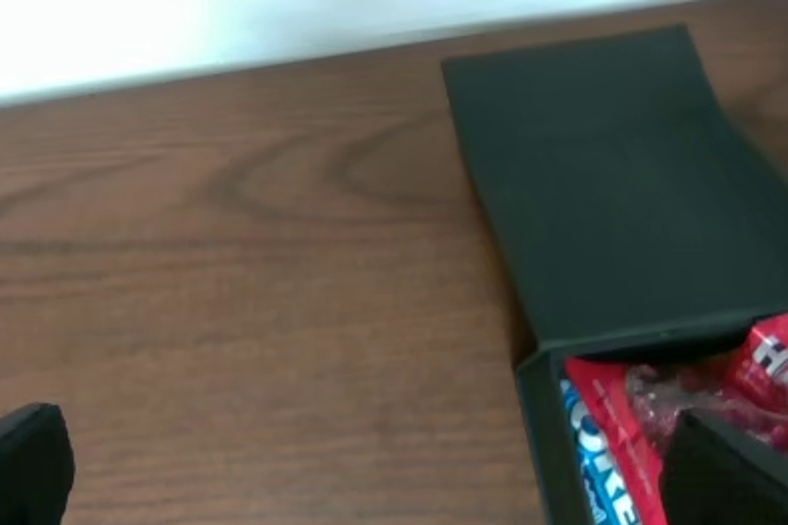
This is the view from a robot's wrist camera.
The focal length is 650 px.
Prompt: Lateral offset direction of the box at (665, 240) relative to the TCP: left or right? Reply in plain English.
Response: Easy: right.

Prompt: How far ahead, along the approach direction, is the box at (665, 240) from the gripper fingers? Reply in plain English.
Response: 0.277 m from the fingertips.

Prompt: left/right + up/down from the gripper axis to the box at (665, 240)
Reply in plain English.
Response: You'd move 0.185 m right and 0.117 m down.

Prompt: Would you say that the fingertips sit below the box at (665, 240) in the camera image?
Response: Yes.

